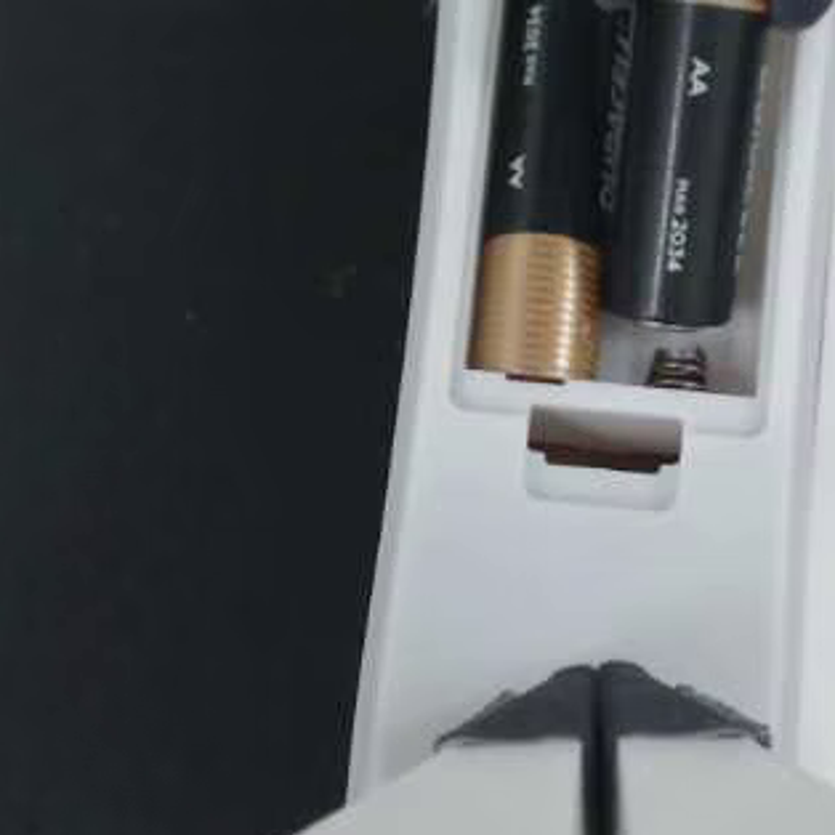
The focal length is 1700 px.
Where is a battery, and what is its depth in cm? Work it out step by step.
Position in the image: (695, 81)
Edges: (624, 154), (750, 168)
Span in the image = √((750 - 624)² + (168 - 154)²) = 127 px
Real span ≈ 1.3 cm
Depth = focal length · real span / span in the image = 1700 · 1.3 / 127 = 17.4 cm
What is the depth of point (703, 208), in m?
0.174
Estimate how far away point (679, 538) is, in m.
0.178
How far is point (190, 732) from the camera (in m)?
0.201
